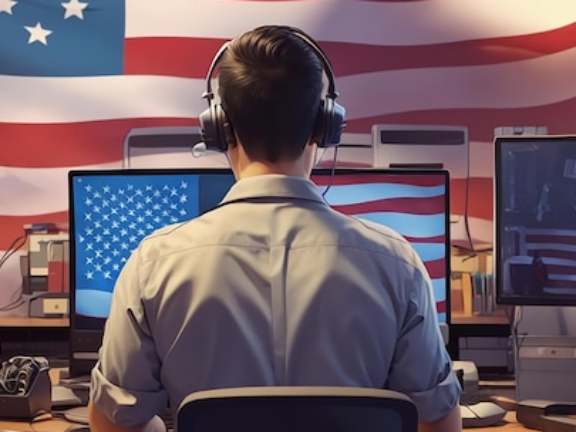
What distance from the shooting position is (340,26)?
459 centimetres

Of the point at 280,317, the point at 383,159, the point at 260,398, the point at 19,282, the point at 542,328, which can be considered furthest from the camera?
the point at 19,282

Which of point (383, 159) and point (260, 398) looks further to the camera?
point (383, 159)

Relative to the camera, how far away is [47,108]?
4457mm

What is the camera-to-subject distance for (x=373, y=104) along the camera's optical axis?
461 centimetres

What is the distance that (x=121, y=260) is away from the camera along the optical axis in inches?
82.5

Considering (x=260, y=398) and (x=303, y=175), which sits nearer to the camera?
(x=260, y=398)

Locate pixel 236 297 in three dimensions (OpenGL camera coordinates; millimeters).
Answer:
(-73, -117, -1374)

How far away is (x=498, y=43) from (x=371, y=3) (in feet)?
2.05

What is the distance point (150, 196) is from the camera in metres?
2.10

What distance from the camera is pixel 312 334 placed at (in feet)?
4.50

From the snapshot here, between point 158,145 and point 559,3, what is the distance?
2206 mm

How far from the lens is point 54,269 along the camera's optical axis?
3.36 metres

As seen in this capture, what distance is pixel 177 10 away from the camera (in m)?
4.55

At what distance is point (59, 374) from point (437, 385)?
48.5 inches

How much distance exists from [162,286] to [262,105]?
1.04ft

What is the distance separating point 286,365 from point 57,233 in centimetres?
238

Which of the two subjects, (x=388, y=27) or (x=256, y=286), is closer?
(x=256, y=286)

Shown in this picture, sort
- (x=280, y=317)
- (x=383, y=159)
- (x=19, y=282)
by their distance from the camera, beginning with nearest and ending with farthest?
1. (x=280, y=317)
2. (x=383, y=159)
3. (x=19, y=282)

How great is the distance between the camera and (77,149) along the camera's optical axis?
4.47 metres

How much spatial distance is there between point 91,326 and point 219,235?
0.79 metres

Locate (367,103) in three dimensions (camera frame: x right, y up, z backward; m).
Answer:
(0.38, 0.54, -4.61)

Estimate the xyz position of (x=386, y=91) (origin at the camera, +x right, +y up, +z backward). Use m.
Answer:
(0.46, 0.59, -4.60)
